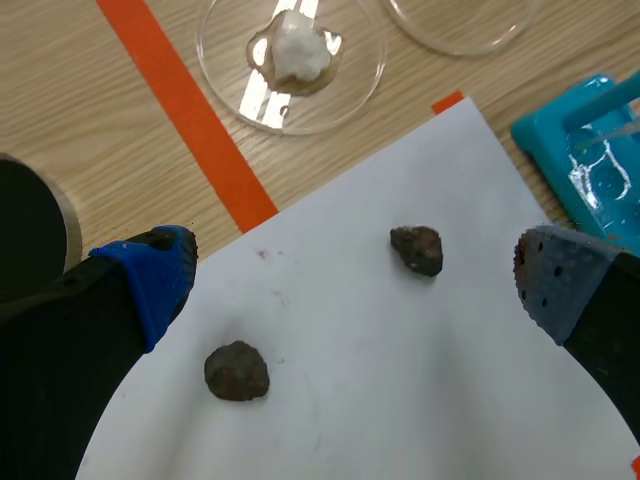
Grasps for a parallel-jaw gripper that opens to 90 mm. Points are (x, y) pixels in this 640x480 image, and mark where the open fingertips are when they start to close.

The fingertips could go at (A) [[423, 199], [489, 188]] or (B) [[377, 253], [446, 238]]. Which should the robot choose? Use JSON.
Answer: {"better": "B", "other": "misses"}

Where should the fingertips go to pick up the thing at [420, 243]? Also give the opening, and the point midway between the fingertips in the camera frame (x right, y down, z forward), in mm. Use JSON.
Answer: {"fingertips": [[373, 260], [452, 246]], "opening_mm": 40, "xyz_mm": [43, 3, 189]}

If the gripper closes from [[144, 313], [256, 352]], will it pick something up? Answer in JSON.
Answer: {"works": false, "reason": "finger_hits_object"}

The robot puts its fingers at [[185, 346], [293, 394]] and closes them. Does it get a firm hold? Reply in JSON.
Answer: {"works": true}

